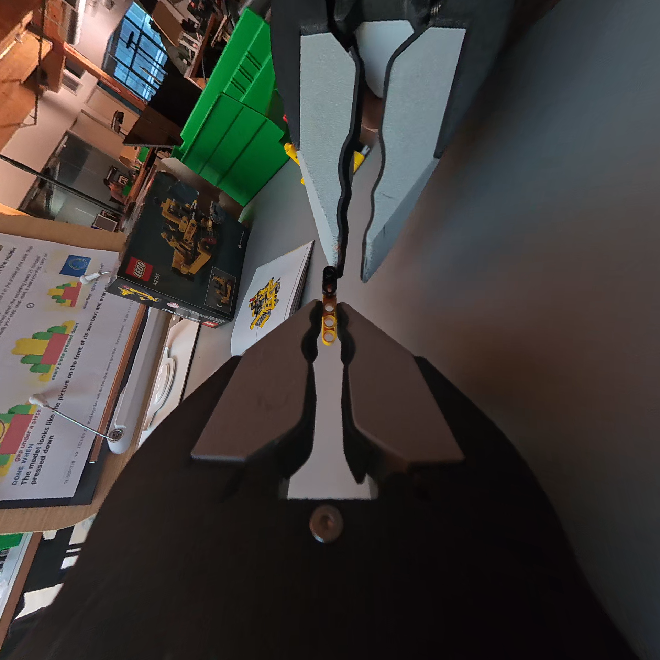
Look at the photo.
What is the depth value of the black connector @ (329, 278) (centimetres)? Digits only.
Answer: 14.1
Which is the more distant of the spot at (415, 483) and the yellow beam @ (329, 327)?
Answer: yellow beam @ (329, 327)
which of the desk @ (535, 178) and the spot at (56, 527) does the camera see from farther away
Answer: spot at (56, 527)
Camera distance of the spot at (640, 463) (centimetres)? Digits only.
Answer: 8.6
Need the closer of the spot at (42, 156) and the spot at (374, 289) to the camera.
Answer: spot at (374, 289)
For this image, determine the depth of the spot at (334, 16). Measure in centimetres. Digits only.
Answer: 11.0
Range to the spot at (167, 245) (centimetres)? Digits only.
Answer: 30.2
